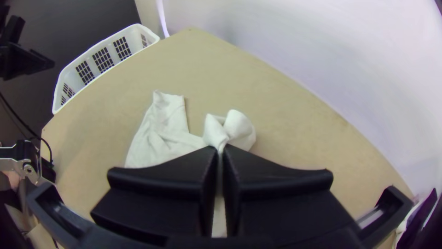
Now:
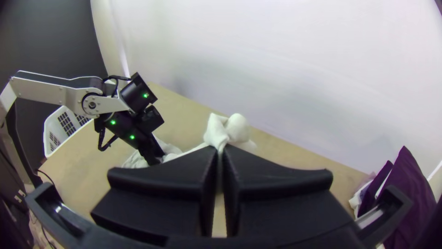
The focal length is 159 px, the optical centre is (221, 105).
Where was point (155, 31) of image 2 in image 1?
out of view
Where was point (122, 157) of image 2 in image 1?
[141, 121]
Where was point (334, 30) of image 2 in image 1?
out of view
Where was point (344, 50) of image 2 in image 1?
out of view
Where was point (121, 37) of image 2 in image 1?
out of view
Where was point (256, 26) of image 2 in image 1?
out of view
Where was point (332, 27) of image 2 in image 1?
out of view
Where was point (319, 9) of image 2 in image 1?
out of view
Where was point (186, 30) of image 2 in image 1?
out of view
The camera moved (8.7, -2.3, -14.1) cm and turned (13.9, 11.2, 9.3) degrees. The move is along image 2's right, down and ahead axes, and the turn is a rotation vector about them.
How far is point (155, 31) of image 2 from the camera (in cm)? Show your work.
In image 1: out of view, so can't triangulate
Depth by eye ≈ 62.2 cm
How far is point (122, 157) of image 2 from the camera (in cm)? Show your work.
In image 1: (141, 121)
Lens distortion: too large to triangulate
Depth by eye ≈ 38.8 cm
